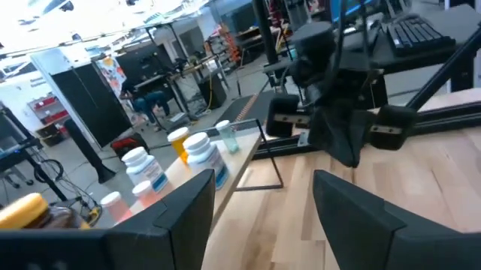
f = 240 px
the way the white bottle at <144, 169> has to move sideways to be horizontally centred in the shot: right.
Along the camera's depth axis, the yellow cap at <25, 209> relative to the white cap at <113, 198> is closer.
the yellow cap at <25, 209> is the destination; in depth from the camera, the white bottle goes closer
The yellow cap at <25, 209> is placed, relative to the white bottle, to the left in this shot.
